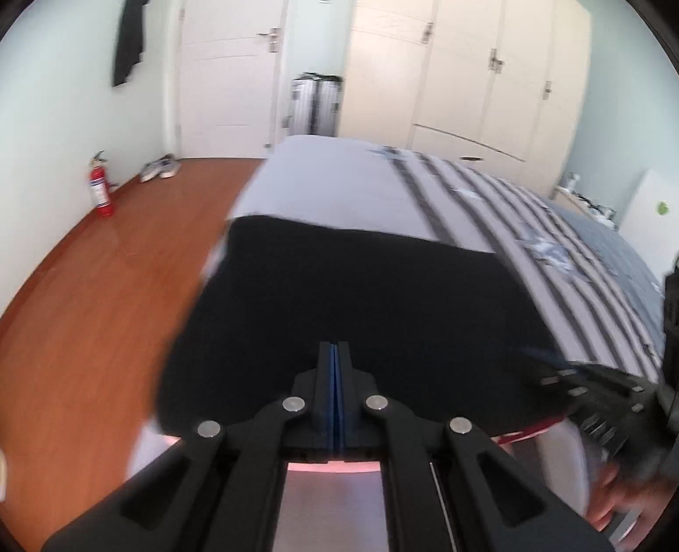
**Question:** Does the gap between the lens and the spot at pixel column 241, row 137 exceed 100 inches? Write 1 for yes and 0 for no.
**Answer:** 0

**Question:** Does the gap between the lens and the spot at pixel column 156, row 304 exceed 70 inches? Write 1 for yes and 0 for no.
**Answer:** 0

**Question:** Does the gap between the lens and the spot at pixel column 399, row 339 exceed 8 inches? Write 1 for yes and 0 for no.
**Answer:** 0

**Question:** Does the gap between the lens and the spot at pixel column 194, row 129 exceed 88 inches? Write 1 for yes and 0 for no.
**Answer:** 0

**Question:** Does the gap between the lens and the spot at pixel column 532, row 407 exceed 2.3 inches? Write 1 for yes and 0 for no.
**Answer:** 1

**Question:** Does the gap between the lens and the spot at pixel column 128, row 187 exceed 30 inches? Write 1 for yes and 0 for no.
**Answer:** 1

